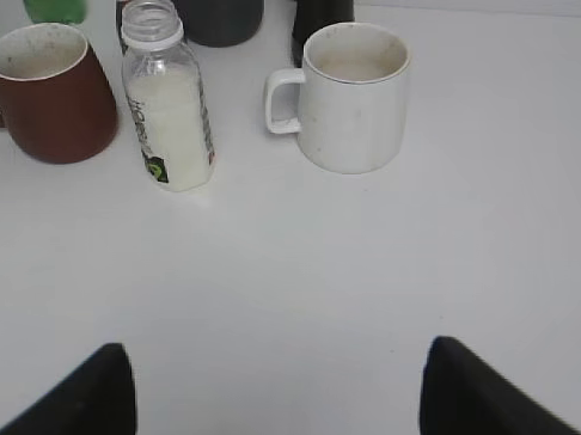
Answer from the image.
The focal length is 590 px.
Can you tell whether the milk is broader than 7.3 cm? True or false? false
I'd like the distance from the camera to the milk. ~39.8 cm
